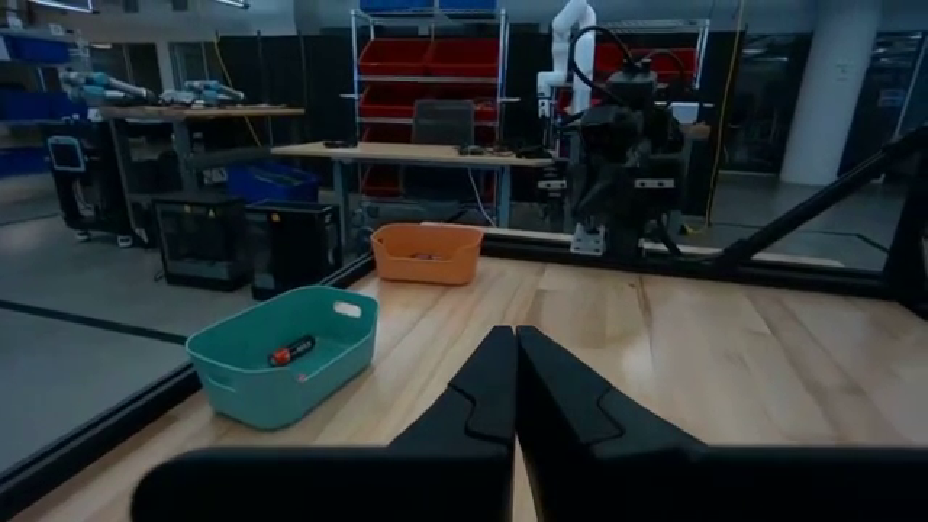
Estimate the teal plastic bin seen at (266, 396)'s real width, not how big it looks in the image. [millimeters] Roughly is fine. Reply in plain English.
Maybe 157 millimetres.
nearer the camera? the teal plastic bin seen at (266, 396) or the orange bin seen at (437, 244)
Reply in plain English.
Going with the teal plastic bin.
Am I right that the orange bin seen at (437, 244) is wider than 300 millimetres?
Nope
